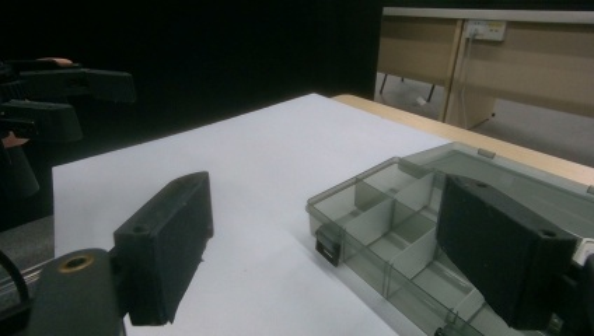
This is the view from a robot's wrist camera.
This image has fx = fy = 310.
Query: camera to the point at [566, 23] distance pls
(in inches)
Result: ~46.8 in.
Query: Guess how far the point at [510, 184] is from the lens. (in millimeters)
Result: ~342 mm.
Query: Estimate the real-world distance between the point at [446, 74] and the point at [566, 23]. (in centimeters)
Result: ~51.4 cm.
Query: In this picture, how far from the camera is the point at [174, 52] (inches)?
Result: ~31.7 in.
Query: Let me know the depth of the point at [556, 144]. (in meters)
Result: ~1.702 m.
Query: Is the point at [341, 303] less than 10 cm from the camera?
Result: No.
